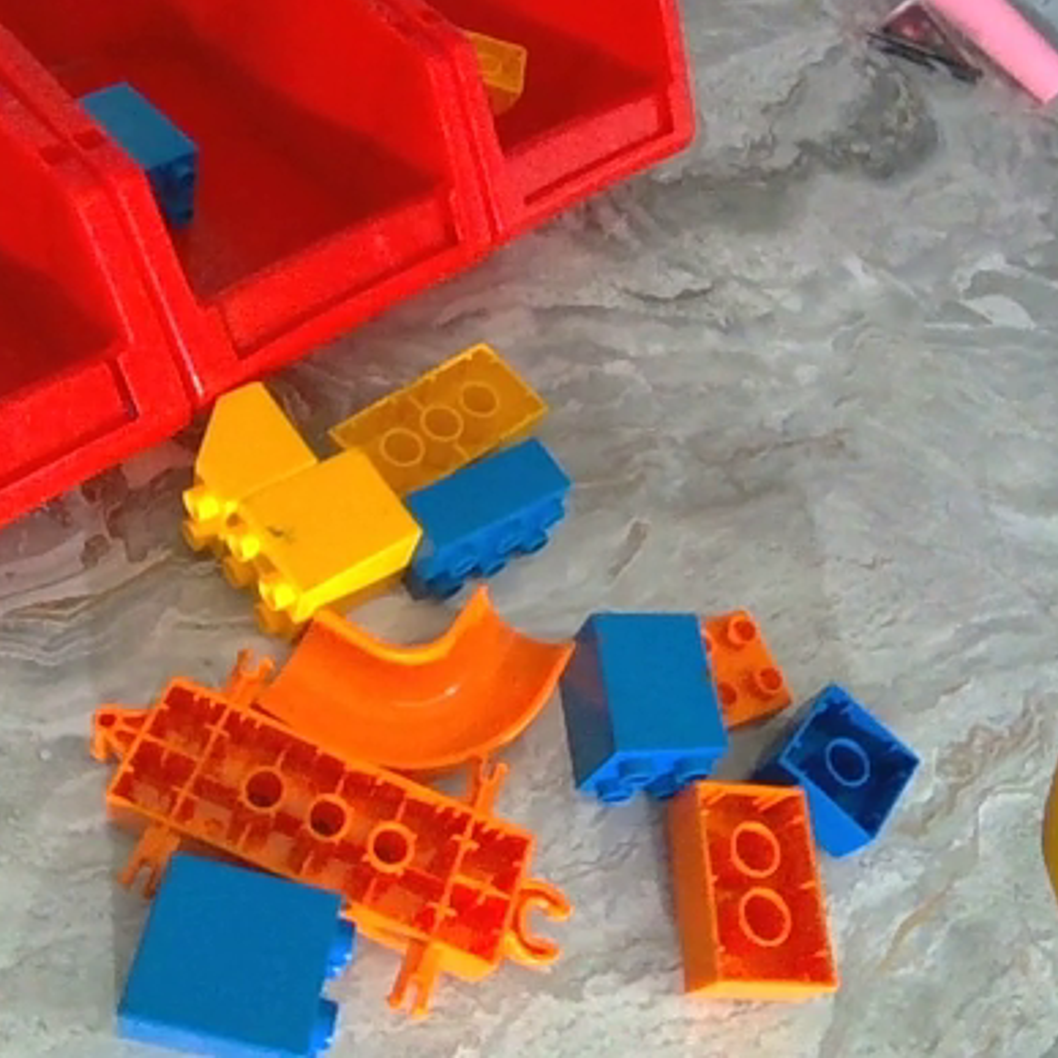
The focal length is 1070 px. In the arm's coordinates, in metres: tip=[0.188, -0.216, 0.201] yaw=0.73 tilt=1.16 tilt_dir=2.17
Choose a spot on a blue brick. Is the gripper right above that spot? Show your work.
Blue brick: at (235, 955)
Going straight down, the gripper lands: below the picture
Offset right in the picture ≈ -0.013 m
Offset up in the picture ≈ 0.020 m
Picture right, in the arm's axes = (cos(yaw), sin(yaw)) = (cos(0.73), sin(0.73)) = (0.745, 0.667)
Picture up, in the arm's axes = (-sin(yaw), cos(yaw)) = (-0.667, 0.745)
Move = offset right × picture right + offset up × picture up = -0.013 × (0.745, 0.667) + 0.020 × (-0.667, 0.745) = (-0.023, 0.006) m
Goal = tip + move = (0.188, -0.216) + (-0.023, 0.006) = (0.165, -0.210) m
Distance to move = √((-0.023)² + 0.006²) = 0.024 m
Lined up (within 0.02 m)? 0.024 ≥ 0.02, so no
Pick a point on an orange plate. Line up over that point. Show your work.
Orange plate: at (328, 797)
Going straight down, the gripper lands: below the picture
Offset right in the picture ≈ 0.003 m
Offset up in the picture ≈ 0.056 m
Picture right, in the arm's axes = (cos(yaw), sin(yaw)) = (cos(0.73), sin(0.73)) = (0.745, 0.667)
Picture up, in the arm's axes = (-sin(yaw), cos(yaw)) = (-0.667, 0.745)
Move = offset right × picture right + offset up × picture up = 0.003 × (0.745, 0.667) + 0.056 × (-0.667, 0.745) = (-0.035, 0.044) m
Goal = tip + move = (0.188, -0.216) + (-0.035, 0.044) = (0.153, -0.172) m
Distance to move = √((-0.035)² + 0.044²) = 0.056 m
Lined up already (within 0.02 m)? 0.056 ≥ 0.02, so no
